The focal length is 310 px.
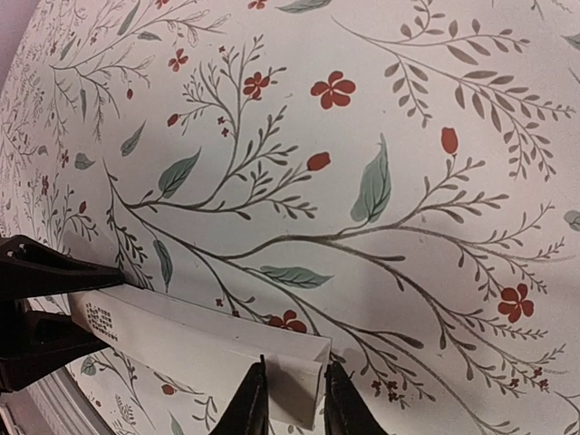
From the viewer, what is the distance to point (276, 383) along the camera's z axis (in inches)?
3.57

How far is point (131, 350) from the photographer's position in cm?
12.2

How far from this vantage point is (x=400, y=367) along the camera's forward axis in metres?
0.10

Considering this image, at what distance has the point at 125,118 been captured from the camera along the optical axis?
0.538ft

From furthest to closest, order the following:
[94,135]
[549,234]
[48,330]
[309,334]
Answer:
1. [94,135]
2. [48,330]
3. [309,334]
4. [549,234]

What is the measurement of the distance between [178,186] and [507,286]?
14.6 centimetres

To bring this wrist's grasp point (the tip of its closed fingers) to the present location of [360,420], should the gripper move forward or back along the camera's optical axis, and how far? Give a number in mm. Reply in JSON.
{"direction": "back", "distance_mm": 34}

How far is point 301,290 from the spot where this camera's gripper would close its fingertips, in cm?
3.4

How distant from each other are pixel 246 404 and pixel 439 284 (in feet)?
0.24

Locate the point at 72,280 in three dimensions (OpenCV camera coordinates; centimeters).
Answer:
(-10.9, 3.2, 12.5)

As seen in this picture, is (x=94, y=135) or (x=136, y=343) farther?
(x=94, y=135)

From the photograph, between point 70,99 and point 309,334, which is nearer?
point 309,334

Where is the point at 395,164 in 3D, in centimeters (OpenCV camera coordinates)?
(3.7, -1.8, 10.4)

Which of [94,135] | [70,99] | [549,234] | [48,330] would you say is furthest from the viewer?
[70,99]

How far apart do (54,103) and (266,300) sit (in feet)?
0.87

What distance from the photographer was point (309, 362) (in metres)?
0.09

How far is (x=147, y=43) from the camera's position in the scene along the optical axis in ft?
0.53

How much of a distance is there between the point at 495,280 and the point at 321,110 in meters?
0.09

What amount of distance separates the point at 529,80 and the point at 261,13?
122 mm

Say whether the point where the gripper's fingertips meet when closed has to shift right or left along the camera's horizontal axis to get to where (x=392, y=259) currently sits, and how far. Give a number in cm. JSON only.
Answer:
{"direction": "right", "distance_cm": 3.4}

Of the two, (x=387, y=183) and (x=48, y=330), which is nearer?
(x=387, y=183)

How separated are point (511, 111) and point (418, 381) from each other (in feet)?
0.34

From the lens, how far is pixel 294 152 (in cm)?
12.0

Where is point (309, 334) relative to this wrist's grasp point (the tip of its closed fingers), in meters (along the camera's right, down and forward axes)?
(0.006, -0.006, 0.020)

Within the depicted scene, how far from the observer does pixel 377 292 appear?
4.17 inches

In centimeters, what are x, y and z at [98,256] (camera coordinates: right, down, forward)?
(-12.5, 2.7, 17.2)

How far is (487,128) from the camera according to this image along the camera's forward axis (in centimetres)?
9.1
